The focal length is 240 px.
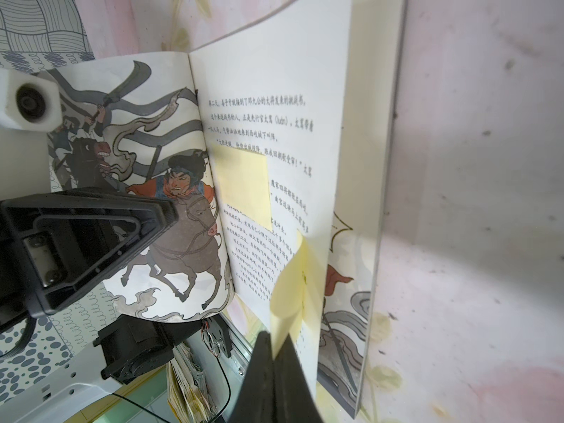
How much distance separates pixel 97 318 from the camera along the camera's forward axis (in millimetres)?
609

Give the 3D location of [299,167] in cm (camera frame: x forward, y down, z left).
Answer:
(12.9, -2.2, -0.9)

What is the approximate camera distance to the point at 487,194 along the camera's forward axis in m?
0.080

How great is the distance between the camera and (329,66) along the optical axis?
99 mm

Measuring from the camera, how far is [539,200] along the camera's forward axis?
0.072m

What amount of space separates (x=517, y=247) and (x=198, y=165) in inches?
7.60

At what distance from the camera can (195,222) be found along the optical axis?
0.671 ft

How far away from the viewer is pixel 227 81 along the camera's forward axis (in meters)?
0.154

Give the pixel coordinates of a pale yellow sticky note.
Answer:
(287,293)

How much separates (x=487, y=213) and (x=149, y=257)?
0.216m

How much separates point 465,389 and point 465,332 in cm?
2.9

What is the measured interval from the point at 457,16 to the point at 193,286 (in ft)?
0.765

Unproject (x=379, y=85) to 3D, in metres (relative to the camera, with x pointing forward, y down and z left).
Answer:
(0.090, -0.044, -0.036)

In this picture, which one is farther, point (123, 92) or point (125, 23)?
point (125, 23)

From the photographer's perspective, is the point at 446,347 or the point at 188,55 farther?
the point at 188,55

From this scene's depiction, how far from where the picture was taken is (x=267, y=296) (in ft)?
0.712

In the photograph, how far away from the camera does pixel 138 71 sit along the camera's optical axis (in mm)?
156

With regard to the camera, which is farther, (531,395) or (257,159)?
(257,159)
